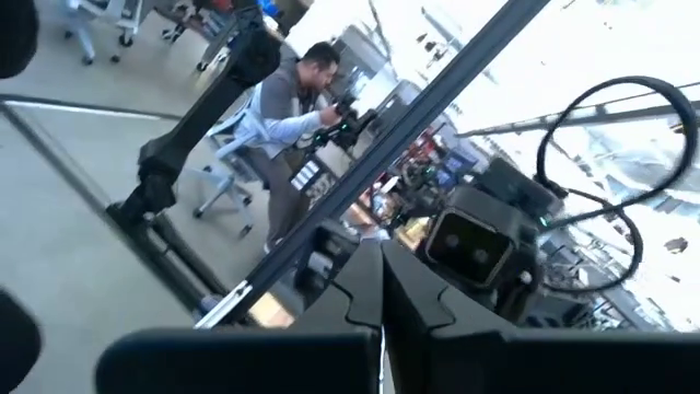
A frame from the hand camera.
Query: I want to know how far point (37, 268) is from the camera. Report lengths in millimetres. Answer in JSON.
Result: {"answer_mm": 1317}
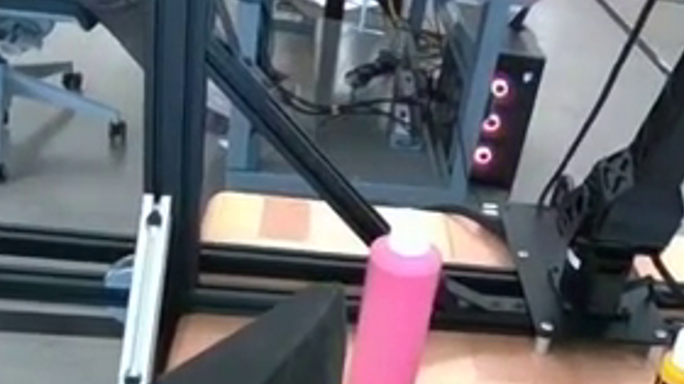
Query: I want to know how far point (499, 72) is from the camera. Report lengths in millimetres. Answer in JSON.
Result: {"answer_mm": 2326}
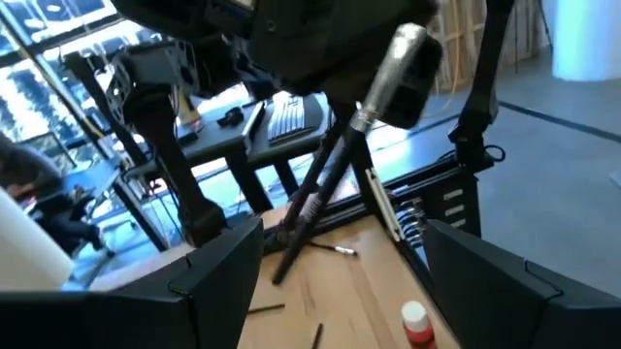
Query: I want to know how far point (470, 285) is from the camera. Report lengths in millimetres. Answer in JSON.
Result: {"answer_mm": 80}
